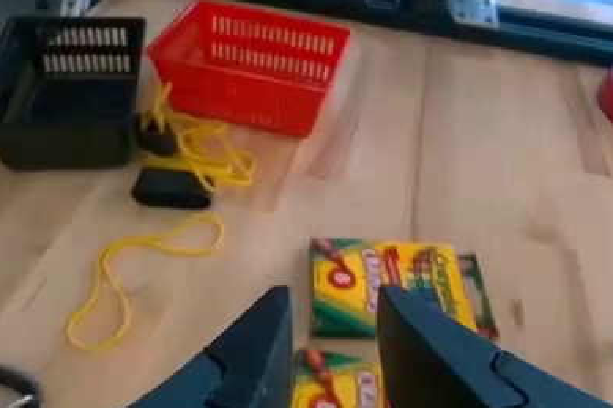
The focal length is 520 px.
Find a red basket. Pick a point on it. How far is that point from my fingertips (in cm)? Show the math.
Where the fingertips would meet: pixel (346, 315), depth ≈ 10.9 cm
Red basket: pixel (245, 59), depth ≈ 48.9 cm
Forward = object depth − fingertip depth = 48.9 − 10.9 = 38.0 cm
Right of the fingertips ≈ -6.0 cm
Down from the fingertips ≈ -18.0 cm
Distance = √(forward² + right² + down²) = √(38.0² + (-6.0)² + (-18.0)²) = 42.5 cm
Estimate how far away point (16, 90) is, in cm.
41.8
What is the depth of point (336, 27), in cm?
46.0
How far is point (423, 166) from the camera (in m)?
0.420
